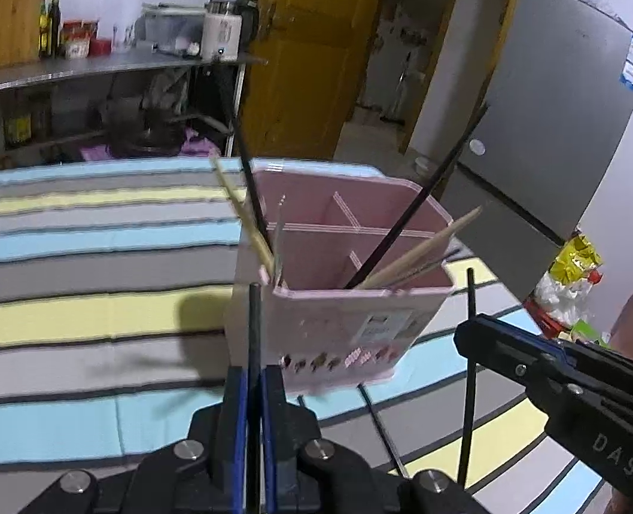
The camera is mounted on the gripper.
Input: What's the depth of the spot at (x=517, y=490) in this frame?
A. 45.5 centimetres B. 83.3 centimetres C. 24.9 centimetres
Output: C. 24.9 centimetres
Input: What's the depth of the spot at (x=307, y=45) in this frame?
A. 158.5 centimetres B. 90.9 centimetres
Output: A. 158.5 centimetres
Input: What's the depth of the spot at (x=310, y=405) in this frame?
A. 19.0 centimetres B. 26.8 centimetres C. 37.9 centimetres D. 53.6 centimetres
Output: B. 26.8 centimetres
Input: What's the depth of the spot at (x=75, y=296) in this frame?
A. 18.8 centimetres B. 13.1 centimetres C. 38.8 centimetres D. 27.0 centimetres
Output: D. 27.0 centimetres
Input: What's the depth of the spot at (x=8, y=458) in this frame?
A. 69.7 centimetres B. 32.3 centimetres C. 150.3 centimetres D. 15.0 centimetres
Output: D. 15.0 centimetres
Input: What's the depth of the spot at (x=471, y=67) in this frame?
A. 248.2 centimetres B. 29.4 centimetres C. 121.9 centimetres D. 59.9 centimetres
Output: A. 248.2 centimetres
